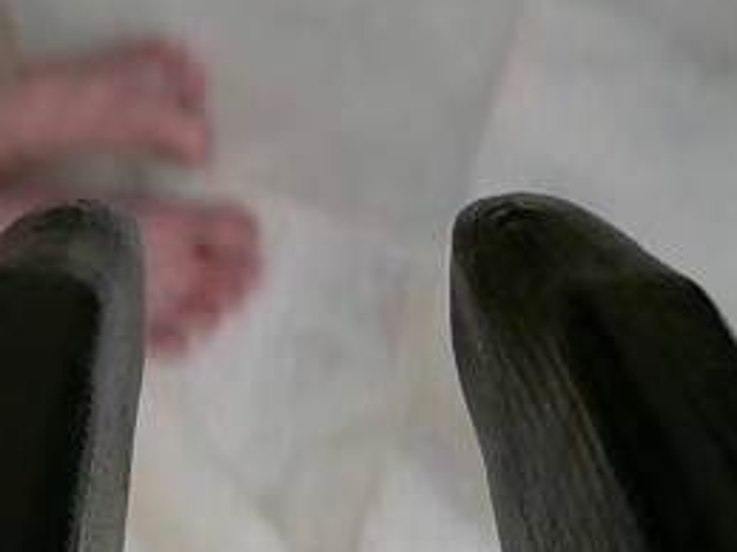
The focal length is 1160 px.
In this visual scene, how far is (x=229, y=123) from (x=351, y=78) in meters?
0.078

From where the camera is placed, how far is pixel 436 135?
2.228 ft

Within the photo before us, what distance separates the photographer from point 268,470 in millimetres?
684

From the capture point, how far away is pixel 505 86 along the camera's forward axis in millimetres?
676

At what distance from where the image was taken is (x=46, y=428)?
0.064 metres

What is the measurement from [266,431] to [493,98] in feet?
0.765

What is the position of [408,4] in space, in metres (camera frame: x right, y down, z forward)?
(0.024, -0.159, 0.682)

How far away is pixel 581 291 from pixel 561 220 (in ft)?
0.048

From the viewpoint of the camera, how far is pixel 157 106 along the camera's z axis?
0.656 m

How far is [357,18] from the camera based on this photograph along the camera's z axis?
0.685 meters

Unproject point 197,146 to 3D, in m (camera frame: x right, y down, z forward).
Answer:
(-0.100, -0.075, 0.677)

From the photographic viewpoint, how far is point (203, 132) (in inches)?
26.72

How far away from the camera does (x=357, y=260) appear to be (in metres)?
0.682

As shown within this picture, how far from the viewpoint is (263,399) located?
68.4 cm

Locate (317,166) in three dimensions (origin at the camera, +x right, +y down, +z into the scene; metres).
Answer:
(-0.030, -0.064, 0.685)
